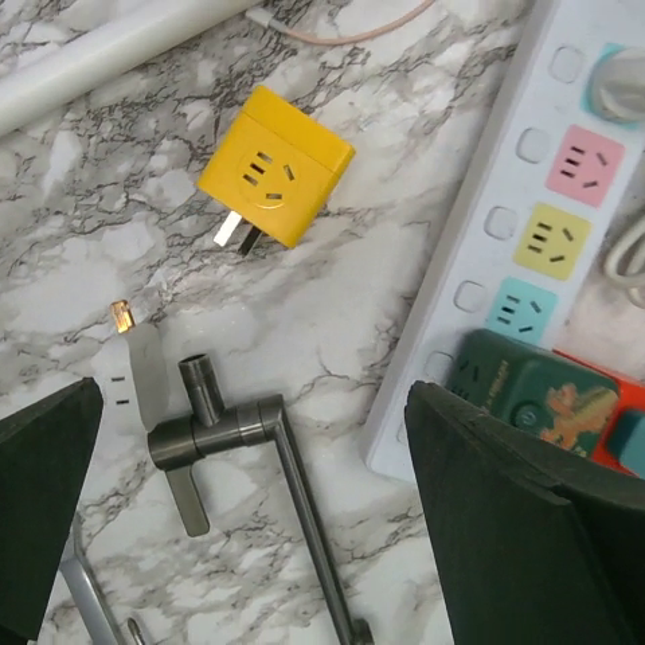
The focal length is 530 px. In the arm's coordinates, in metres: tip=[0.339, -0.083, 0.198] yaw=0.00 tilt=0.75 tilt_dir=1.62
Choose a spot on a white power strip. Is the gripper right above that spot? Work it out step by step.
White power strip: at (552, 167)
Where the gripper would land: (281, 322)
Offset right in the picture ≈ 0.145 m
Offset up in the picture ≈ 0.087 m
Picture right, in the arm's axes = (cos(yaw), sin(yaw)) = (cos(0.00), sin(0.00)) = (1.000, 0.000)
Picture up, in the arm's axes = (-sin(yaw), cos(yaw)) = (0.000, 1.000)
Move = offset right · picture right + offset up · picture up = 0.145 · (1.000, 0.000) + 0.087 · (0.000, 1.000) = (0.145, 0.087) m
Goal = tip + move = (0.339, -0.083) + (0.145, 0.087) = (0.484, 0.004) m
Length of the move = √(0.145² + 0.087²) = 0.169 m
Lined up (within 0.02 m)? 0.169 ≥ 0.02, so no
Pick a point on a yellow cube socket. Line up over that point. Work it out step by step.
Yellow cube socket: at (278, 164)
Where the gripper would land: (281, 322)
Offset right in the picture ≈ 0.002 m
Offset up in the picture ≈ 0.085 m
Picture right, in the arm's axes = (cos(yaw), sin(yaw)) = (cos(0.00), sin(0.00)) = (1.000, 0.000)
Picture up, in the arm's axes = (-sin(yaw), cos(yaw)) = (0.000, 1.000)
Move = offset right · picture right + offset up · picture up = 0.002 · (1.000, 0.000) + 0.085 · (0.000, 1.000) = (0.002, 0.085) m
Goal = tip + move = (0.339, -0.083) + (0.002, 0.085) = (0.341, 0.002) m
Length of the move = √(0.002² + 0.085²) = 0.085 m
Lined up before moving (within 0.02 m)? 0.085 ≥ 0.02, so no
